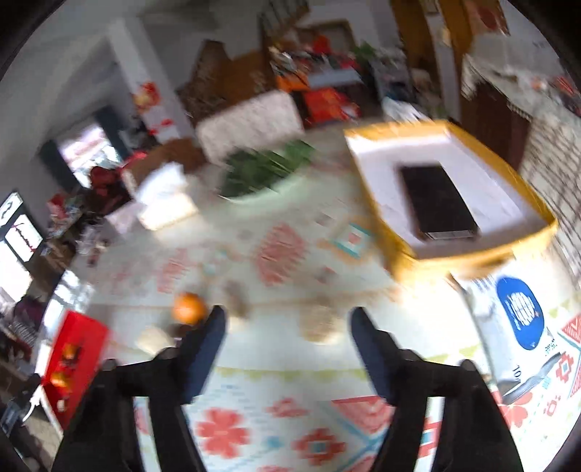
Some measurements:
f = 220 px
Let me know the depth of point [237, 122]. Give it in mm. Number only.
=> 769
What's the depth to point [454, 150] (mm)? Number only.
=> 298
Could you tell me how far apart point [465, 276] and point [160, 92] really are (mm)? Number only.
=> 2977
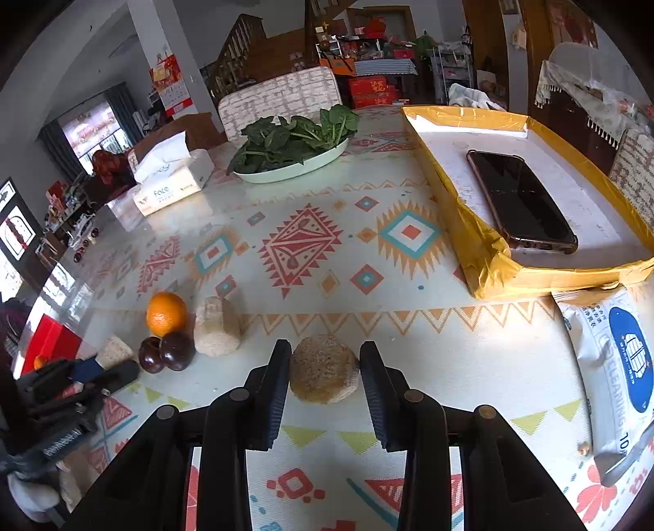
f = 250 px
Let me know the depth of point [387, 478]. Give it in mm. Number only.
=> 90
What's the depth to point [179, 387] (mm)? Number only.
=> 147
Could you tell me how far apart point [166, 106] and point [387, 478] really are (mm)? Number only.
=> 3055
